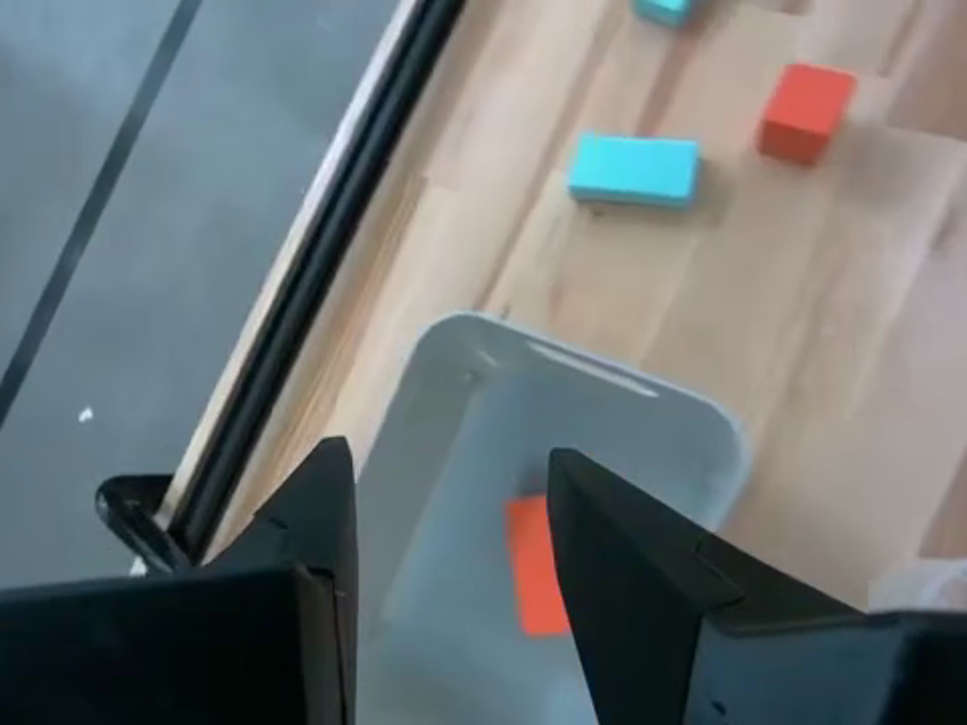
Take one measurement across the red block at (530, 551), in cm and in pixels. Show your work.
Actual size ≈ 6.2 cm
Endpoints: (520, 496), (546, 634)
Size in pixels = √((546 − 520)² + (634 − 496)²) = 140 px
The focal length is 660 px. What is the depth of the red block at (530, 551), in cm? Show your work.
Distance from the camera = focal length × actual size ÷ size in pixels = 660 × 6.2 ÷ 140 = 29.2 cm
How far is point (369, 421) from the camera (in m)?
0.369
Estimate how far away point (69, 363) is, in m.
1.684
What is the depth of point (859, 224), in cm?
29.9
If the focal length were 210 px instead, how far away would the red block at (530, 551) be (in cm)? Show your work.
Distance from the camera = focal length × actual size ÷ size in pixels = 210 × 6.2 ÷ 140 = 9.3 cm
